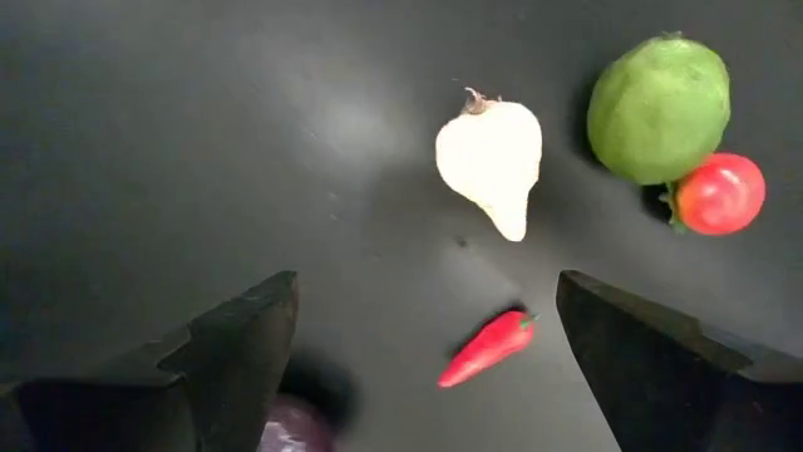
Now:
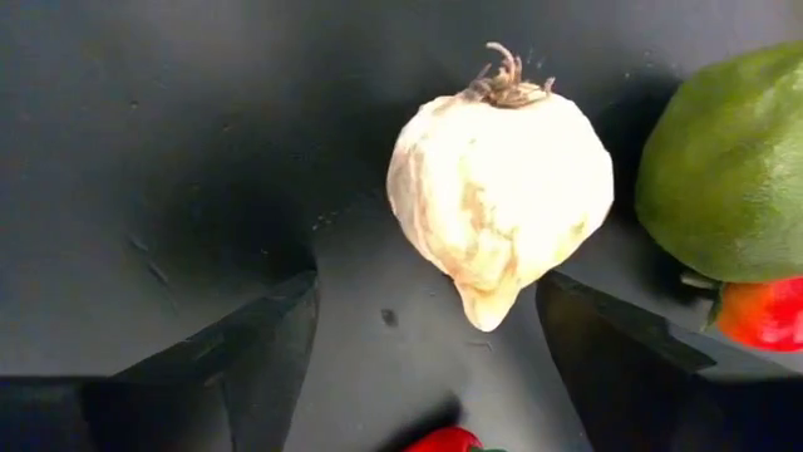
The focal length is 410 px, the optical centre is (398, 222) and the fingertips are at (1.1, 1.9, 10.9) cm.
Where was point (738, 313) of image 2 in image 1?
[681, 206]
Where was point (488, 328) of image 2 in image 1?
[516, 239]
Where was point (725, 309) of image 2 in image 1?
[675, 206]
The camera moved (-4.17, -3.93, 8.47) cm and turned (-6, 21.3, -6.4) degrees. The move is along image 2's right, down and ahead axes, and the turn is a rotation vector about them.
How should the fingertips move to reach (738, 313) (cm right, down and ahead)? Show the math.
Match in image 1: (681, 206)
Lens distortion: small
Without the rotation = (681, 206) rotated by (6, -21.3, 6.4) degrees = (498, 187)
Parallax in x = 498 - 738 = -240 px
Pixels from centre = 498 - 398 = 100 px
Depth = (focal length * move right - pixels from centre * move ahead) / parallax = (410 * (-4.17) - 100 * 8.47) / (-240) = (-1709.7 - 847) / (-240) = -2556.7 / (-240) = 10.7 cm
Right of the camera = (x - centre x) * depth / focal length = (738 - 398) * 10.7 / 410 = 8.9 cm
Down from the camera = (y - centre y) * depth / focal length = (313 - 222) * 10.7 / 410 = 2.4 cm
Offset = (right, down, depth) - fingertips = (8.9, 2.4, 10.7) - (1.1, 1.9, 10.9) = (7.8, 0.5, -0.2) cm
Would closing now pinch that exact spot? no
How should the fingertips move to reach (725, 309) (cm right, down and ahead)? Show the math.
Match in image 1: (675, 206)
Lens distortion: small
Without the rotation = (675, 206) rotated by (6, -21.3, 6.4) degrees = (494, 187)
Parallax in x = 494 - 725 = -231 px
Pixels from centre = 494 - 398 = 96 px
Depth = (focal length * move right - pixels from centre * move ahead) / parallax = (410 * (-4.17) - 96 * 8.47) / (-231) = (-1709.7 - 813.12) / (-231) = -2522.82 / (-231) = 10.9 cm
Right of the camera = (x - centre x) * depth / focal length = (725 - 398) * 10.9 / 410 = 8.7 cm
Down from the camera = (y - centre y) * depth / focal length = (309 - 222) * 10.9 / 410 = 2.3 cm
Offset = (right, down, depth) - fingertips = (8.7, 2.3, 10.9) - (1.1, 1.9, 10.9) = (7.6, 0.4, 0.0) cm
Would closing now pinch that exact spot? no
